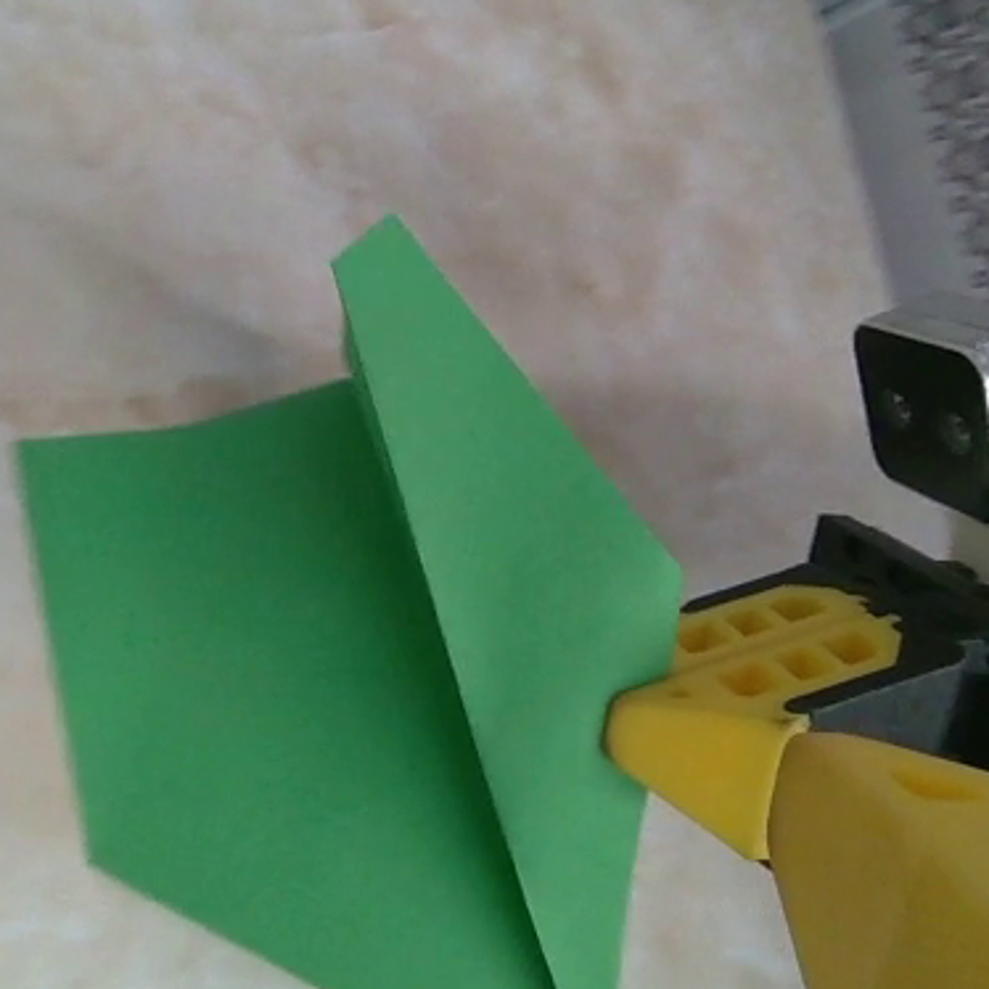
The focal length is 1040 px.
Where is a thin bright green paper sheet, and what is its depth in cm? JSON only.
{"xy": [358, 606], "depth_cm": 28.5}
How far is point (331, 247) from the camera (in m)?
0.341
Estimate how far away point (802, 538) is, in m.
0.522
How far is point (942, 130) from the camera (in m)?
0.784
